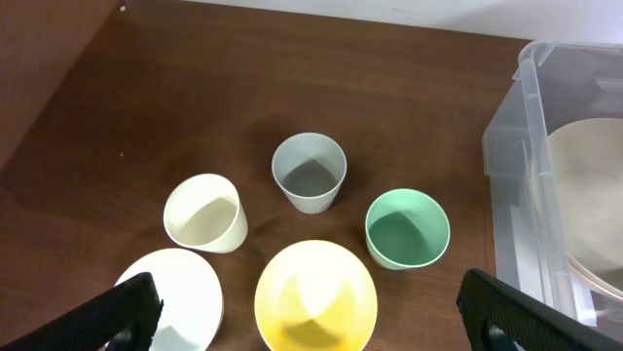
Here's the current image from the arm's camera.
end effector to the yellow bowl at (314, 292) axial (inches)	7
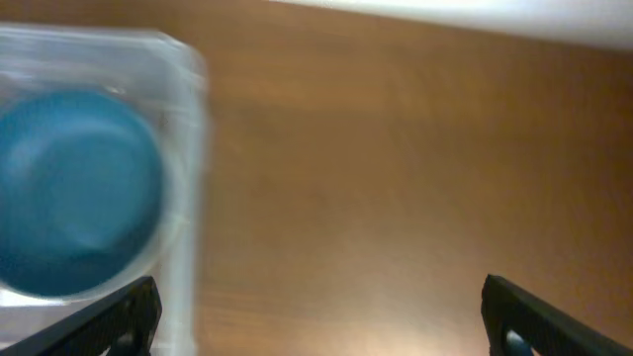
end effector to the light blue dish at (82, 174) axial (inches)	10
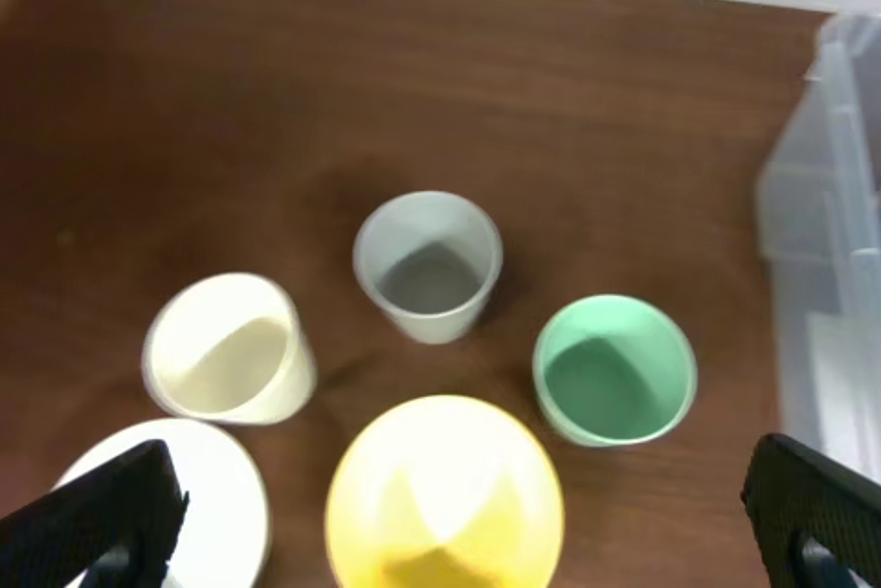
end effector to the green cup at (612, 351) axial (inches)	9
